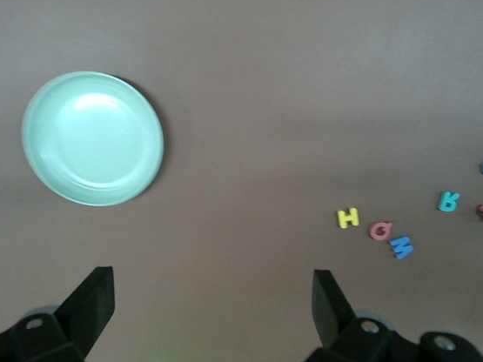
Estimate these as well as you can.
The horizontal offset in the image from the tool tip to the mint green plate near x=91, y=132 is 21 cm to the left.
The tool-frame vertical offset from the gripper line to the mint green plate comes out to 7 cm up.
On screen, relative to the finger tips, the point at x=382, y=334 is lower.
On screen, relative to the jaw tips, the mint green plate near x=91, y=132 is higher.
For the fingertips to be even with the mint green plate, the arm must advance 35 cm.
